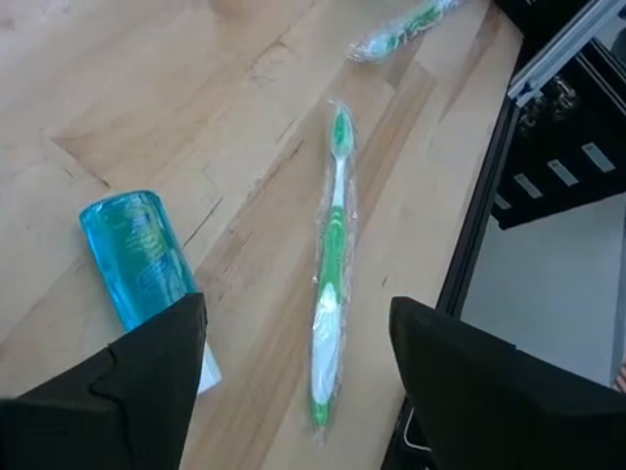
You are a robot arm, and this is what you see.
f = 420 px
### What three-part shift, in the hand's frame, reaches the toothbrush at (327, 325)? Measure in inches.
Roughly 1.0 inches to the right, 2.4 inches down and 3.7 inches forward.

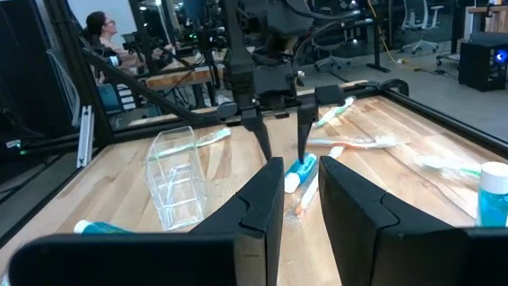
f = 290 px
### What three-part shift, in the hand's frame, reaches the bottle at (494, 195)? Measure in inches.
Roughly 6.8 inches to the right, 3.5 inches down and 4.5 inches forward.

